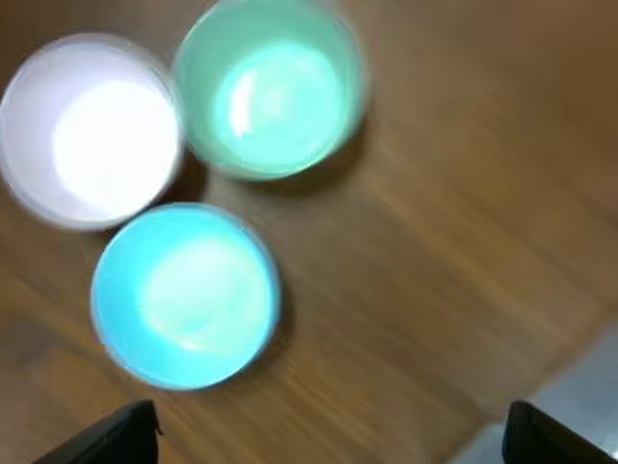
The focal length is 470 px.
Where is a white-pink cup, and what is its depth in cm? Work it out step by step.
Pixel: (87, 131)
Edge pixels: (61, 38), (110, 227)
Apparent size = sqrt((110 - 61)**2 + (227 - 38)**2) = 195 px
Physical size ~ 13.5 cm
Depth = focal length * physical size / apparent size = 470 * 13.5 / 195 = 32.5 cm
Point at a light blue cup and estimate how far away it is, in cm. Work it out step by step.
Pixel: (183, 292)
Edge pixels: (112, 355), (259, 237)
Apparent size = sqrt((259 - 112)**2 + (355 - 237)**2) = 189 px
Physical size ~ 13.2 cm
Depth = focal length * physical size / apparent size = 470 * 13.2 / 189 = 32.8 cm
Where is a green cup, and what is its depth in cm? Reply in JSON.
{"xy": [272, 89], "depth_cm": 34.2}
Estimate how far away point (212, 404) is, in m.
0.350
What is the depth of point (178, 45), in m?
0.343
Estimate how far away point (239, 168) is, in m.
0.336
